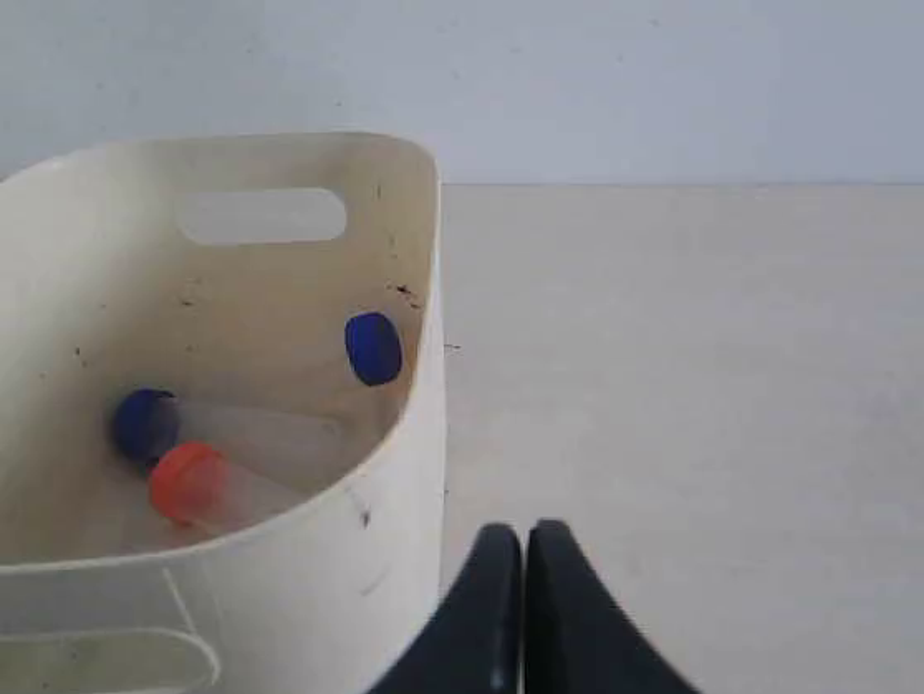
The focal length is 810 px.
### Would the orange-red cap near (187, 481) be right of centre in a horizontally flipped copy of this image?
yes

### If the orange-red cap near (187, 481) were pushed farther away from the gripper in the camera view, which side of the gripper would it end up on, right or left?
left

